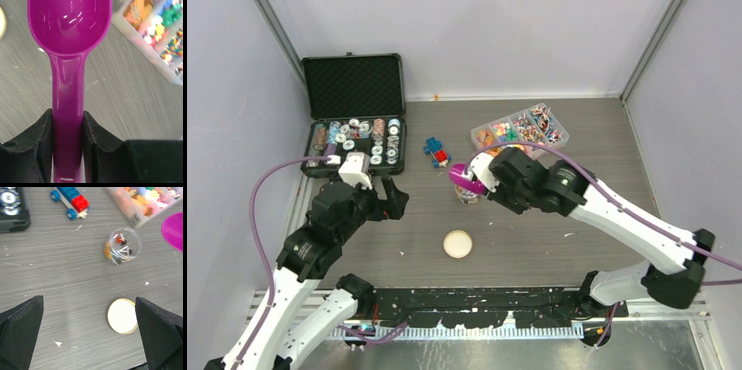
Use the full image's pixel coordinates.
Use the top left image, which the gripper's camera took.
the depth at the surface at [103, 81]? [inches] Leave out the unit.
16.9
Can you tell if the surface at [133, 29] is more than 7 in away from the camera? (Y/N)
Y
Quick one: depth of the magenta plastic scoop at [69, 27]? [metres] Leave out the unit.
0.118
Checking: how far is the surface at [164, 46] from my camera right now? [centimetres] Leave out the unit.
42.2
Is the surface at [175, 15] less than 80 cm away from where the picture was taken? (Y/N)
Y
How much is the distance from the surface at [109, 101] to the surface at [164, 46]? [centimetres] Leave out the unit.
18.8
